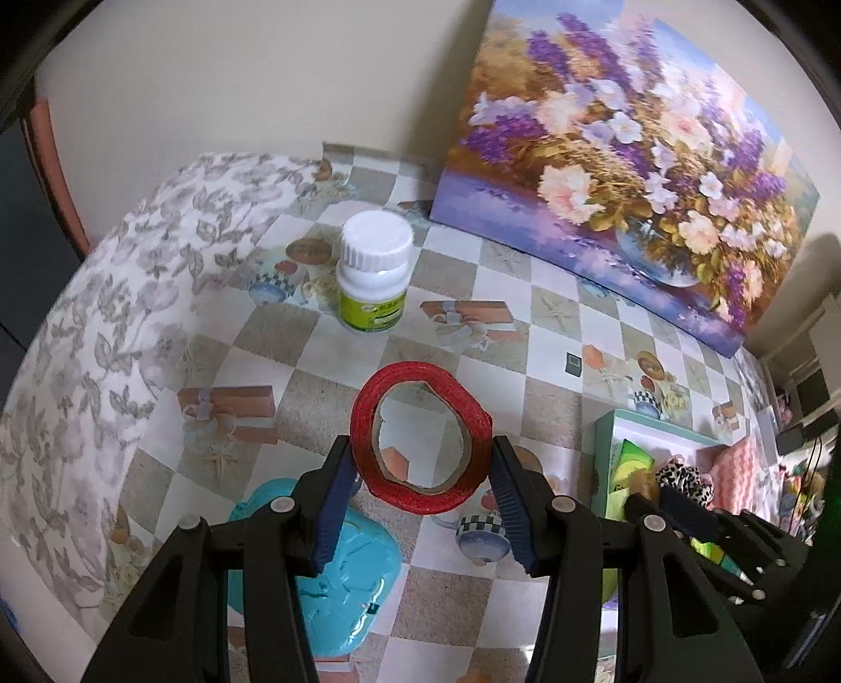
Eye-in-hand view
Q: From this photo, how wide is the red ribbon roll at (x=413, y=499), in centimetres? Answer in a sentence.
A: The span of the red ribbon roll at (x=413, y=499) from edge to edge is 5.7 cm.
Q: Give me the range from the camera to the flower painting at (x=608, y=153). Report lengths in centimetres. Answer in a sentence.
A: The depth at the flower painting at (x=608, y=153) is 26.5 cm.
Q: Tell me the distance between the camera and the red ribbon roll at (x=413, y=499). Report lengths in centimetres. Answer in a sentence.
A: Judging by eye, the red ribbon roll at (x=413, y=499) is 11.1 cm from the camera.
